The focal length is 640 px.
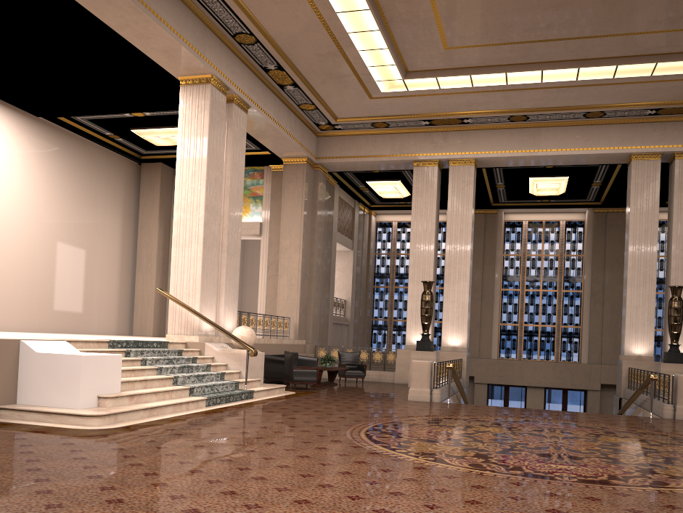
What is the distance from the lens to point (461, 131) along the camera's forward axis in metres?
18.3

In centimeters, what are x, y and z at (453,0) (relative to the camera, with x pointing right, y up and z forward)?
(205, 464, 1227)

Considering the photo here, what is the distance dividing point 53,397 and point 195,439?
90.6 inches

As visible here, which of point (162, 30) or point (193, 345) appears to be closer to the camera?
point (162, 30)

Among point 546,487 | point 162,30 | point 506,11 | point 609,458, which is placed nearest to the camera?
point 546,487

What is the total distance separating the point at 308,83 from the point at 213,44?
3263 millimetres

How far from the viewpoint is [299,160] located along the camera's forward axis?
745 inches

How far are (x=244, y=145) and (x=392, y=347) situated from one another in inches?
510

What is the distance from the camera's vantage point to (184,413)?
8.86 metres

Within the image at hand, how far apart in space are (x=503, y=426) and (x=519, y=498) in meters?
4.60

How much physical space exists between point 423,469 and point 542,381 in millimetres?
18520

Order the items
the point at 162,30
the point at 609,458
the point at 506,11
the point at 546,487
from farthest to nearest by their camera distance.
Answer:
the point at 506,11
the point at 162,30
the point at 609,458
the point at 546,487

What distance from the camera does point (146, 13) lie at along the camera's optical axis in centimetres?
1110

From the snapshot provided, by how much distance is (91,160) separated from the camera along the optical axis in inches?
727

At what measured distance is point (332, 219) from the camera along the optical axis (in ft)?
69.8

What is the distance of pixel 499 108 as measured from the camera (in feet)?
55.9

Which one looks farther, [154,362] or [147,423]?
[154,362]

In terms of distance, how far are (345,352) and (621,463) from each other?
37.2 ft

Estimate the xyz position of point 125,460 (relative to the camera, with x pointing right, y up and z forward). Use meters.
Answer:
(-1.90, -1.79, 5.49)

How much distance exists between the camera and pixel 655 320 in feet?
75.4

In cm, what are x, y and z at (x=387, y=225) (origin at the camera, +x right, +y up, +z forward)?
(186, 123, 2631)

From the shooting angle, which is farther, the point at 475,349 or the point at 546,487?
the point at 475,349

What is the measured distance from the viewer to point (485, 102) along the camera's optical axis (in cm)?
1666
